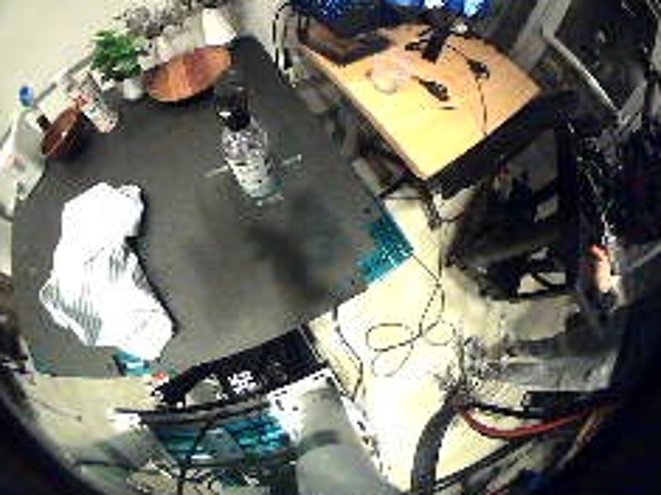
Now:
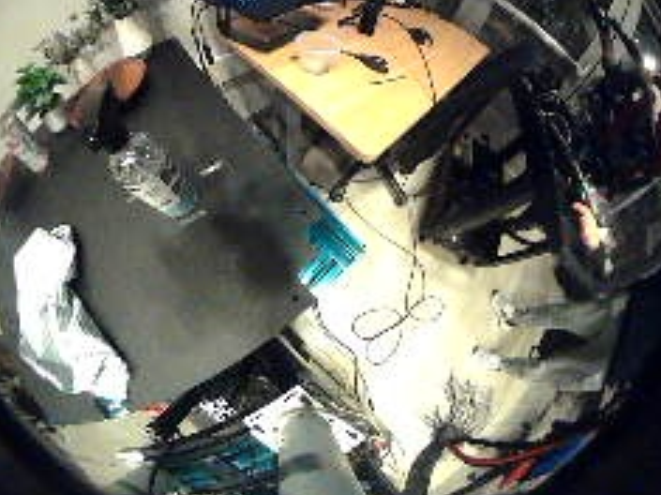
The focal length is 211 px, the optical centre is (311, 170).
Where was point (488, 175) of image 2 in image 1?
[522, 213]
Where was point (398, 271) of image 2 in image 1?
[419, 291]
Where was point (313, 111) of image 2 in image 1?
[381, 126]
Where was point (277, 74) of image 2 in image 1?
[350, 87]
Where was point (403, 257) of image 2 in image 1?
[427, 279]
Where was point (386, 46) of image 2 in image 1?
[447, 74]
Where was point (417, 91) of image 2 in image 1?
[471, 121]
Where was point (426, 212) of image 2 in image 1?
[456, 238]
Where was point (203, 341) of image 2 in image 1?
[262, 309]
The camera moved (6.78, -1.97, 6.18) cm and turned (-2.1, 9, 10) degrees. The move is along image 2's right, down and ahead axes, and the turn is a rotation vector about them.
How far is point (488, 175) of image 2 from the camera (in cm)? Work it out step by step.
Match in image 1: (522, 213)
Lens distortion: too large to triangulate
Estimated depth ≈ 104.2 cm
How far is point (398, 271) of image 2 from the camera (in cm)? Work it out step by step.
Match in image 1: (419, 291)
Lens distortion: too large to triangulate
Estimated depth ≈ 102.7 cm
